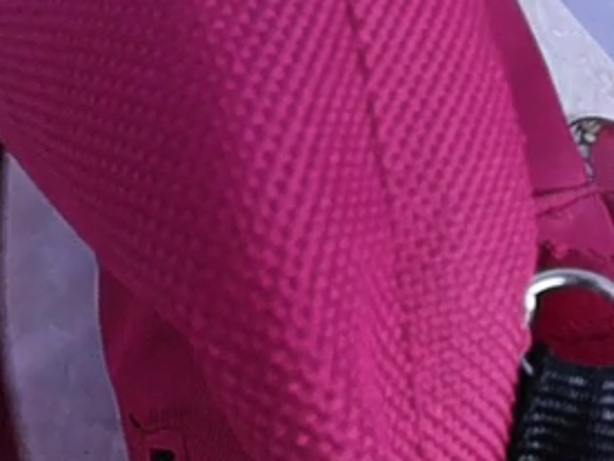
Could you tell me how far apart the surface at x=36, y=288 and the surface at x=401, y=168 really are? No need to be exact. 271mm
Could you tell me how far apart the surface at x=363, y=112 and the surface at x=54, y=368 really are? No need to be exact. 263mm
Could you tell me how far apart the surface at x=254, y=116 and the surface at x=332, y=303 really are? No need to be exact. 18mm
